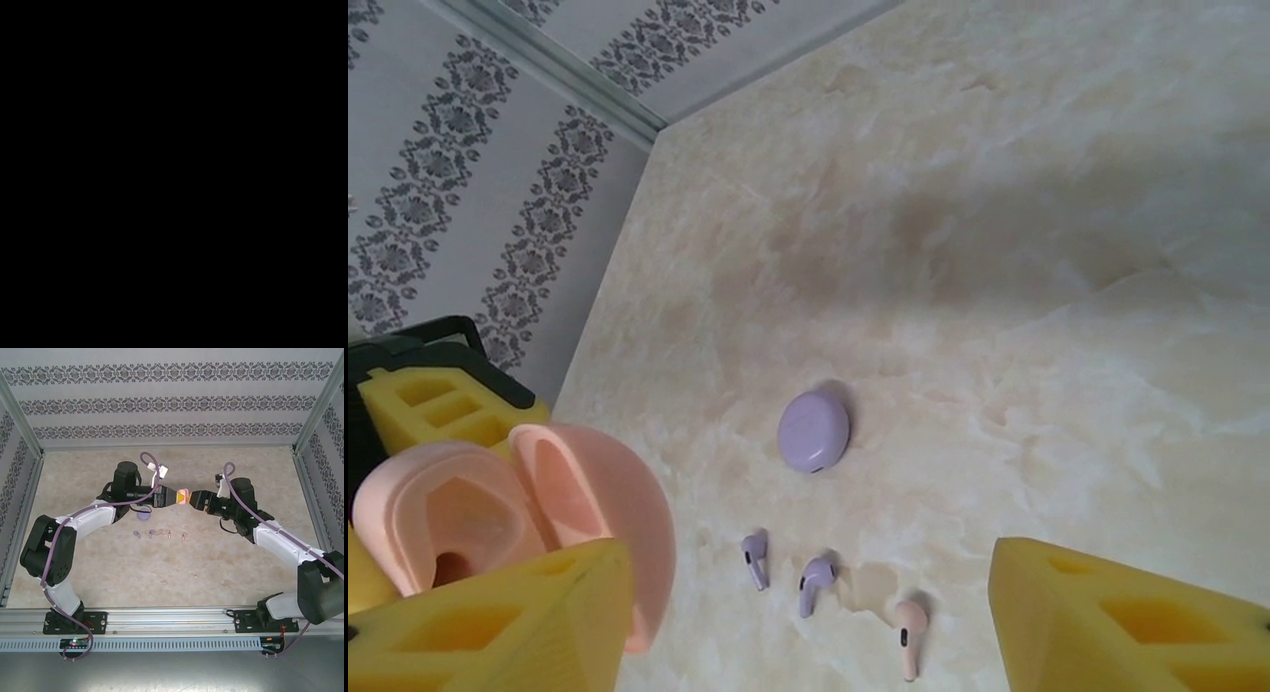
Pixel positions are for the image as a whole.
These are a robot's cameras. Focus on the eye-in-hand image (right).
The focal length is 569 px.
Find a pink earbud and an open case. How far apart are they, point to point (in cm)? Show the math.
Pink earbud: at (910, 632), depth ~ 25.6 cm
Open case: at (478, 519), depth ~ 9.5 cm
Difference in the image plane ~ 14.2 cm
Depth difference = 25.6 - 9.5 = 16.1 cm
Total distance = sqrt(difference in the image plane**2 + depth difference**2) = sqrt(14.2**2 + 16.1**2) = 21.5 cm
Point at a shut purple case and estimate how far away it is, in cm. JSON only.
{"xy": [814, 429], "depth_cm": 32.9}
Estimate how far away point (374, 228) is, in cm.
61.1
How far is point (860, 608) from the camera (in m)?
0.288
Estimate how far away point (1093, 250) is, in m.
0.268
